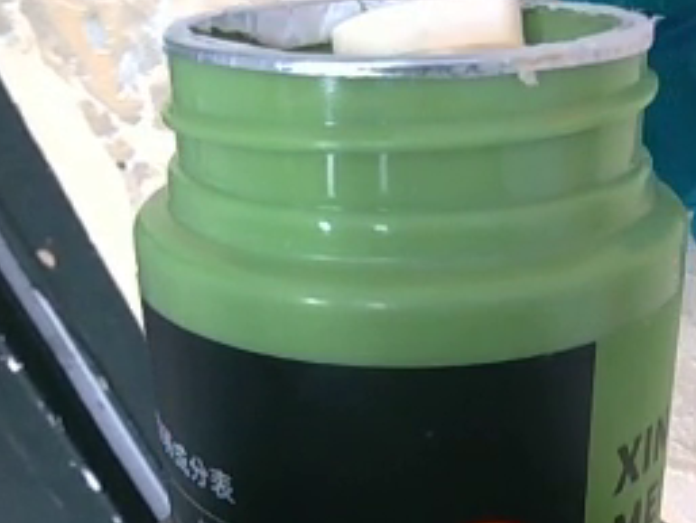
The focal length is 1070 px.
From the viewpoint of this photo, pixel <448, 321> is 3.0 inches away.
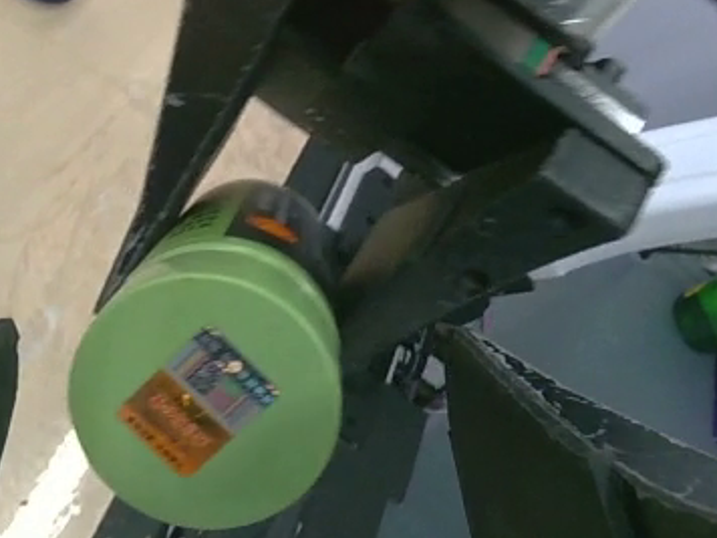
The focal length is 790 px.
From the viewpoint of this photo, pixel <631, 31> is 26.1 inches away.
